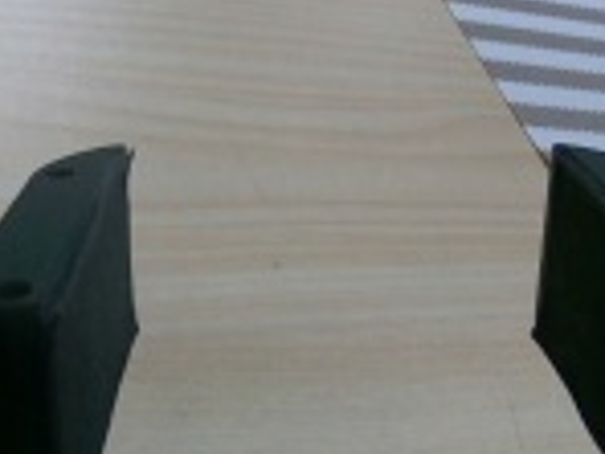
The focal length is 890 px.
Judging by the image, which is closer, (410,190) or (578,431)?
(578,431)

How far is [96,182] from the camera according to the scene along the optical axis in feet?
0.30

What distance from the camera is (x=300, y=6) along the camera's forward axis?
0.29 metres

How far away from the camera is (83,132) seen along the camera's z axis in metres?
0.21

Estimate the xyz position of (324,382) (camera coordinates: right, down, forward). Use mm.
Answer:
(4, 32, 186)

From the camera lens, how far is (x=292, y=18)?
0.28m

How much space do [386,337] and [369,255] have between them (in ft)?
0.08

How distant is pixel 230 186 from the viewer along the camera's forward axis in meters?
0.22

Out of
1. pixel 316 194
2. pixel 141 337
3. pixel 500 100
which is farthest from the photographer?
pixel 500 100

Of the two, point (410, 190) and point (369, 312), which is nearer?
point (369, 312)

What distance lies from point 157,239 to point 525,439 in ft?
0.29

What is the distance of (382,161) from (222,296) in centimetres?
7.2

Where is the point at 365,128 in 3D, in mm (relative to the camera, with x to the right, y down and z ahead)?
(18, -28, 251)

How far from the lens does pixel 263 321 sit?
19.2 centimetres

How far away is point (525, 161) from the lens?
26.5 cm

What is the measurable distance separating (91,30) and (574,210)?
17.9 centimetres

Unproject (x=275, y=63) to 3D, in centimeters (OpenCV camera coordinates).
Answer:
(-0.8, -4.8, 25.9)

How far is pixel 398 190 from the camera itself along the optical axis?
23.7 centimetres

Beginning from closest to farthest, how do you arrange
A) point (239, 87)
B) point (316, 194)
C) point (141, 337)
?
point (141, 337) → point (316, 194) → point (239, 87)

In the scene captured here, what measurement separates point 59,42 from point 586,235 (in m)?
0.18

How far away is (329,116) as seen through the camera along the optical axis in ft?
0.82

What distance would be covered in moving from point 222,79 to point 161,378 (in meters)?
0.10

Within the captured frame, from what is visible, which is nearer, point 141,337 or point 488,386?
point 141,337
